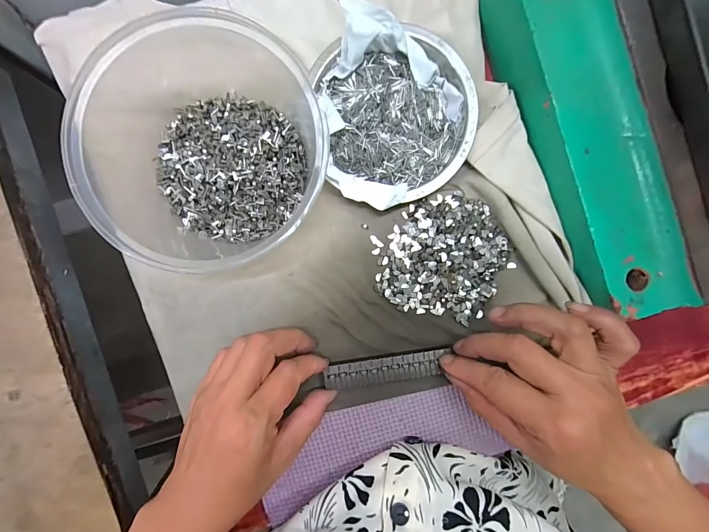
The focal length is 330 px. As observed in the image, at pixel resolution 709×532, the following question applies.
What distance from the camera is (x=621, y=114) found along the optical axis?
0.675 ft

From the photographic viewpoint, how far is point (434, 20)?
0.786ft

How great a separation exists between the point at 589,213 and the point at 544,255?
3.8 centimetres

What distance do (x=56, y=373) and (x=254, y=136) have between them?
207 mm

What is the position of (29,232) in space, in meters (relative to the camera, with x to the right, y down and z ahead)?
(-0.225, -0.023, 0.229)

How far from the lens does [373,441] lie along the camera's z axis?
0.258m

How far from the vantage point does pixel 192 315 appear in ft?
0.828

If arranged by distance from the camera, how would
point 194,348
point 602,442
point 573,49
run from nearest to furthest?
1. point 602,442
2. point 573,49
3. point 194,348

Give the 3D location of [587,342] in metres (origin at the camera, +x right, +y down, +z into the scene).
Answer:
(0.128, 0.042, 0.182)

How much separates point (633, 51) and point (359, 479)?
32.6 cm

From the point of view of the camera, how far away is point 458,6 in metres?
0.250

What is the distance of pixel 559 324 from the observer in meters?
0.184

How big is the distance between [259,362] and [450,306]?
0.472 feet

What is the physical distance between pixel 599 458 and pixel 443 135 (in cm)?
22.4

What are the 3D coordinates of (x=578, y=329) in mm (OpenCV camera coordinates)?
(122, 34, 180)

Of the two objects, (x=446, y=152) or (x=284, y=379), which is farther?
(x=446, y=152)

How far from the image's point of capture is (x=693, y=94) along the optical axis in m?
0.188

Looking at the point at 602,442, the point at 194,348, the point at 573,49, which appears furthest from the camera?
the point at 194,348

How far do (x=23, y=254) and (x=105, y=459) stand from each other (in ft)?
0.493

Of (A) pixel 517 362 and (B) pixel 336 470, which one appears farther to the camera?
(B) pixel 336 470

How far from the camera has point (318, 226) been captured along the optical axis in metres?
0.251

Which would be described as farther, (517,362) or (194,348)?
(194,348)

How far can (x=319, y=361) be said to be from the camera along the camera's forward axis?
0.234 m
